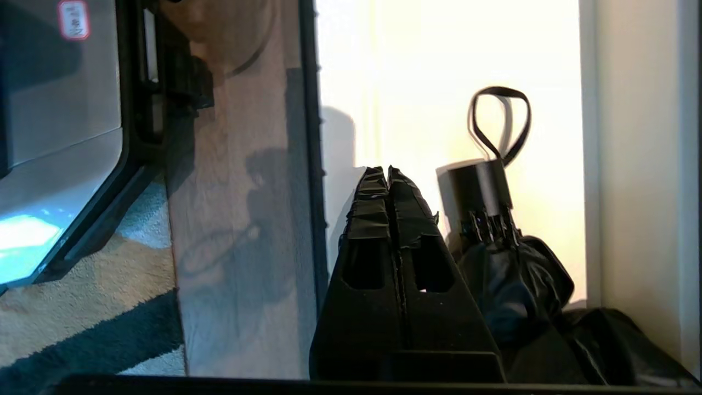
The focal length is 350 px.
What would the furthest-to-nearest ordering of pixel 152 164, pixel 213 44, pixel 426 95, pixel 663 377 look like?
pixel 213 44
pixel 152 164
pixel 426 95
pixel 663 377

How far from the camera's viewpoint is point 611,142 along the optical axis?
258 millimetres

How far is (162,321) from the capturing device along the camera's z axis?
0.547 metres

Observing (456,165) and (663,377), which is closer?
(663,377)

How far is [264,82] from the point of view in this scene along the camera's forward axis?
0.544 meters

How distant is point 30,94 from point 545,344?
16.99 inches

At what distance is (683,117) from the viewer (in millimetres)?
209

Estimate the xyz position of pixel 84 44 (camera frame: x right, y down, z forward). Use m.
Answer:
(-0.227, -0.131, 0.296)

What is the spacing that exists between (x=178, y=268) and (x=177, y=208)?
0.094 metres

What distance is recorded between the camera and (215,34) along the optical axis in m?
0.535

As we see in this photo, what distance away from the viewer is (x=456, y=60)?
26.9cm

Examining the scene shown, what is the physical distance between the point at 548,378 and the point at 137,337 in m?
0.580

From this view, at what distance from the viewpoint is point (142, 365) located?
547 millimetres

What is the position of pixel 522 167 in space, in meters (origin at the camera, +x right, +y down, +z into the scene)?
(0.132, -0.024, 0.272)

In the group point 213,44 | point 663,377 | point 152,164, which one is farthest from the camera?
point 213,44

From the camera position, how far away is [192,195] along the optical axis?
1.791ft

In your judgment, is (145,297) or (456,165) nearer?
(456,165)

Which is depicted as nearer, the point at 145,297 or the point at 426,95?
the point at 426,95

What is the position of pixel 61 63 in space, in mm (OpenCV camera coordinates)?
(-247, -115, 296)

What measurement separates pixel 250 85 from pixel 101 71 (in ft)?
0.854

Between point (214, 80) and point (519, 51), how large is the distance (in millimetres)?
441

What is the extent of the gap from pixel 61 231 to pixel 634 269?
0.462m

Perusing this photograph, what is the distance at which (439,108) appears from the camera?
0.270 m
